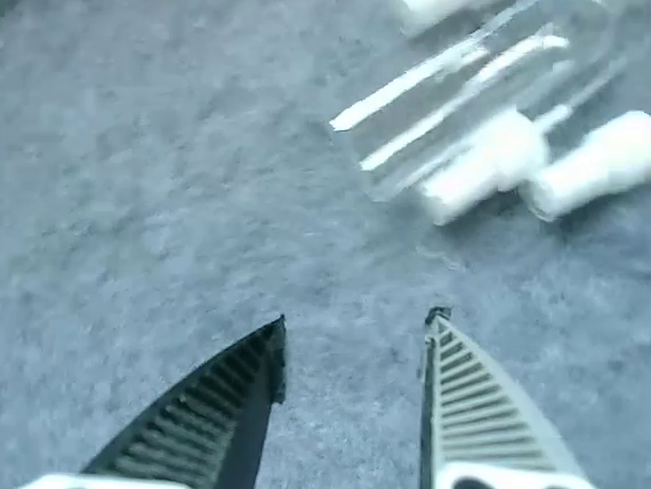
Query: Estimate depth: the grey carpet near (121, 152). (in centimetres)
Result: About 21.3 cm.
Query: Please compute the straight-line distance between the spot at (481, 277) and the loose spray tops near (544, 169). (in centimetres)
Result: About 4.2 cm.
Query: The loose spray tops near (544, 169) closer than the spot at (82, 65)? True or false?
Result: True.
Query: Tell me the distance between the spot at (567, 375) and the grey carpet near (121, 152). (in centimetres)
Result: About 19.1 cm.
